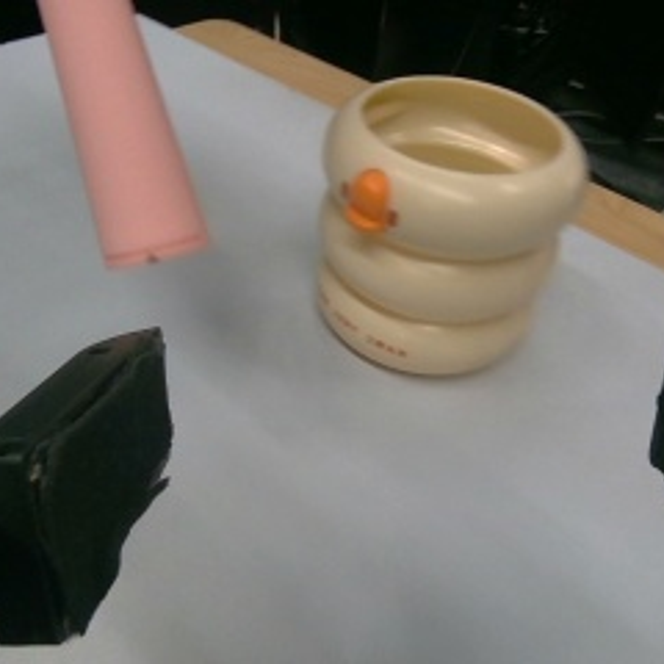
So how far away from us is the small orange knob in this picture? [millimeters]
around 210 mm
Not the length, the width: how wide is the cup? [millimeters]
around 92 mm
